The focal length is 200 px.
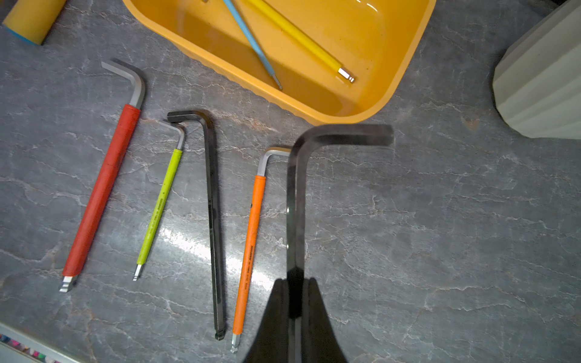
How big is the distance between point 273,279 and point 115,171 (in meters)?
0.201

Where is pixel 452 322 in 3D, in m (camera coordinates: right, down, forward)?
(0.184, 0.154, 0.232)

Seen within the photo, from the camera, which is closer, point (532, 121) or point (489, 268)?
point (532, 121)

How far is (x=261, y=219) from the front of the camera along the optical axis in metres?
0.225

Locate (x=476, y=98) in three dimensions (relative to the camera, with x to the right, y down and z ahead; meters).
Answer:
(0.210, -0.084, 0.231)

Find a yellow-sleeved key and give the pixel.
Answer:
[301, 34]

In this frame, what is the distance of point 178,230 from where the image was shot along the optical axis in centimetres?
22.4

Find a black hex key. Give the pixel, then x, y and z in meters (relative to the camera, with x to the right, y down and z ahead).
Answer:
[297,195], at (0.003, 0.007, 0.086)

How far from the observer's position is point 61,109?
8.80 inches

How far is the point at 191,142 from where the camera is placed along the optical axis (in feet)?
0.739

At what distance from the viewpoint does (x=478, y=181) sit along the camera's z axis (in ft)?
0.758

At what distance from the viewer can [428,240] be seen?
230 mm

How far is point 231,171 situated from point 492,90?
12.12 inches

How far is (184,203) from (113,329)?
14.9 centimetres

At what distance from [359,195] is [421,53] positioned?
0.166 meters

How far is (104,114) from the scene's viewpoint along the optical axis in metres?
0.224

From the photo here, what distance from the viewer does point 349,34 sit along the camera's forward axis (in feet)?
0.739
